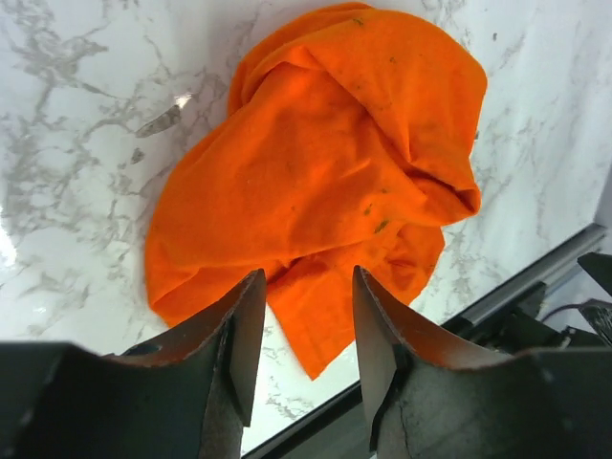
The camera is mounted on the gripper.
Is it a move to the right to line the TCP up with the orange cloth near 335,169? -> Yes
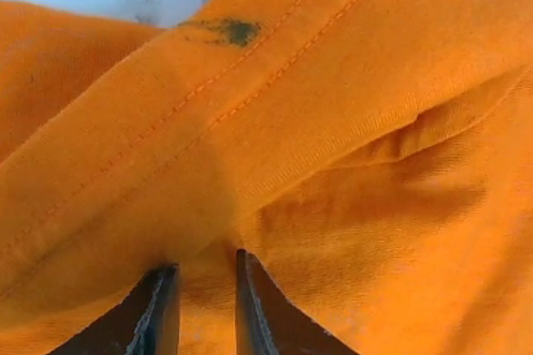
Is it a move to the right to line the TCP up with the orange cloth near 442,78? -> Yes
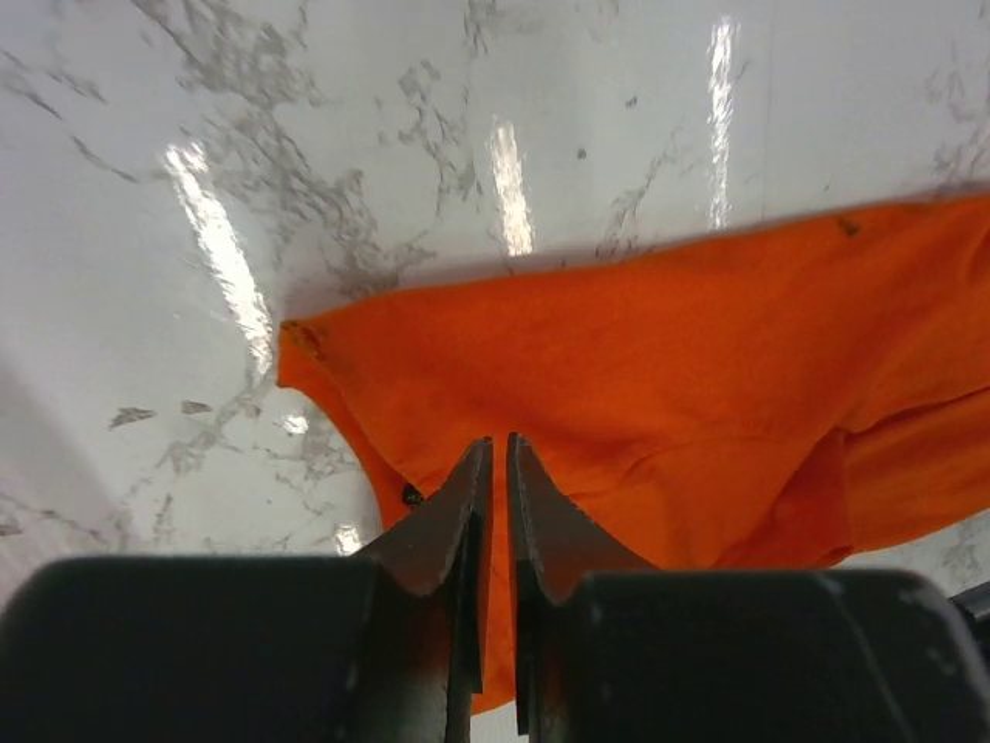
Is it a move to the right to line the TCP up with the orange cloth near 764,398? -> Yes
